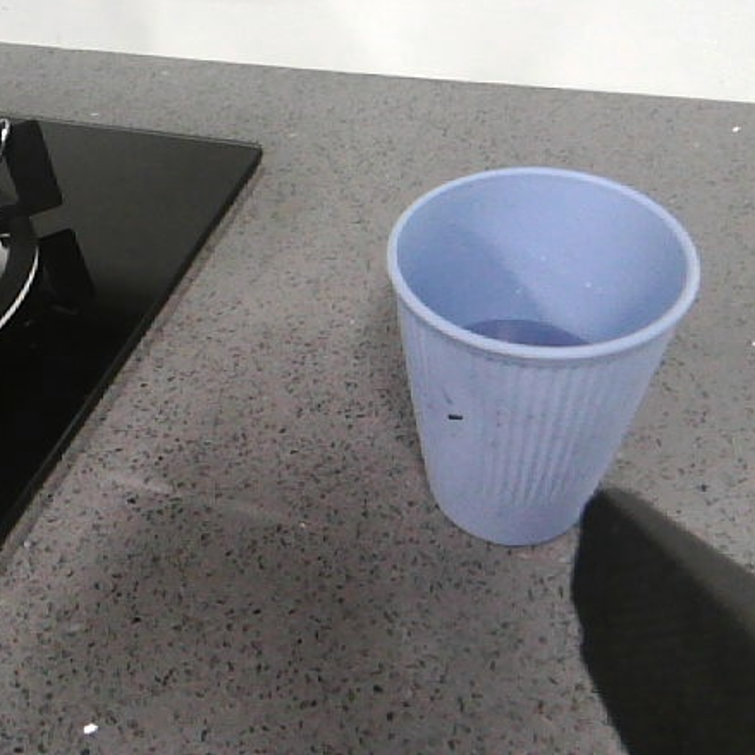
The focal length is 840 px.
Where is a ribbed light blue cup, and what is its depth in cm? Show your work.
Location: (571, 274)
Endpoints: (430, 487), (588, 175)
Apparent size = sqrt((588 - 430)^2 + (487 - 175)^2) = 350 px
Actual size ≈ 11.5 cm
Distance from the camera = focal length * actual size / apparent size = 840 * 11.5 / 350 = 27.6 cm
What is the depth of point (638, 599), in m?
0.09
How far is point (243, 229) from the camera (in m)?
0.44
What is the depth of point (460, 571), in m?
0.28
